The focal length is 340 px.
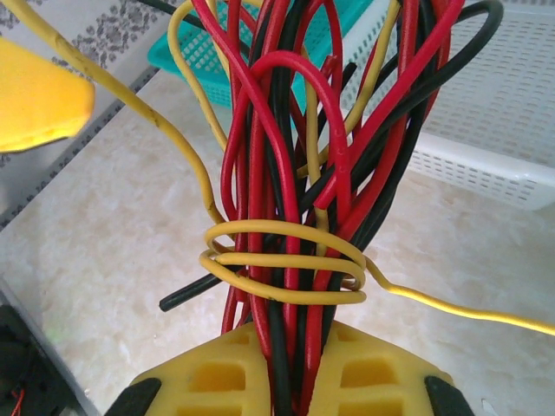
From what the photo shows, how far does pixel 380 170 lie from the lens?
0.081m

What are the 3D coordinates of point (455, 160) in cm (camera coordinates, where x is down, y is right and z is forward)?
(-3.9, 13.5, 25.7)

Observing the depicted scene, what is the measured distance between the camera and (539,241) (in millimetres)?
303

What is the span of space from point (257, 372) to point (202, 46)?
55.4cm

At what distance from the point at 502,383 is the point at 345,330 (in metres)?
0.262

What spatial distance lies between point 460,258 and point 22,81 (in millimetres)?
346

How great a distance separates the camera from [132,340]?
378 mm

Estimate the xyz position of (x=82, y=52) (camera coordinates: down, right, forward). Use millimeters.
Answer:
(-288, -352, 609)

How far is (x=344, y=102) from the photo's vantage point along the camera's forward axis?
36.9 centimetres

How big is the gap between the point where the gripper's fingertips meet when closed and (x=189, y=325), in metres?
0.301

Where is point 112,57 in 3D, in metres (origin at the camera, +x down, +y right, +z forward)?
(-0.296, -0.318, 0.650)

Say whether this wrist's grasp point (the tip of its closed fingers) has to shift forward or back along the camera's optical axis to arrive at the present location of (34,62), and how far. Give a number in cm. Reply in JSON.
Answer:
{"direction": "forward", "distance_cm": 6.3}

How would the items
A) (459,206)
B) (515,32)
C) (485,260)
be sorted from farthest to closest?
(515,32), (459,206), (485,260)

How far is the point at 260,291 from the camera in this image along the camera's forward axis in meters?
0.072

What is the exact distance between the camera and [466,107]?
0.388 m

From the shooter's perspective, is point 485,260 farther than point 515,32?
No

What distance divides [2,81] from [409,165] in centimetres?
33.9

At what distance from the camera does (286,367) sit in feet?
0.222

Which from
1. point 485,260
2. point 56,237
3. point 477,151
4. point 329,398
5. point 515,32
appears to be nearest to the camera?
point 329,398

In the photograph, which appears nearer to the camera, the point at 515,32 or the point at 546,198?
the point at 546,198

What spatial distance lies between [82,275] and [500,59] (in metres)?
0.593

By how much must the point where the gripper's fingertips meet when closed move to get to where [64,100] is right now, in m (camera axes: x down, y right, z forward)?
(-0.087, -0.100, 0.065)

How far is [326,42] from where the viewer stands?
0.367 m

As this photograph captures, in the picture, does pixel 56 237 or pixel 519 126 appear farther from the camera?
pixel 56 237

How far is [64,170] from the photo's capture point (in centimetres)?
58.0

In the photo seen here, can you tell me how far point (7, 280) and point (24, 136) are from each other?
0.447 m

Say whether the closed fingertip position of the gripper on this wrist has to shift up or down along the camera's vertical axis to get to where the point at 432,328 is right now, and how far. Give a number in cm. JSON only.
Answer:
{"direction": "down", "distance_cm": 6.6}
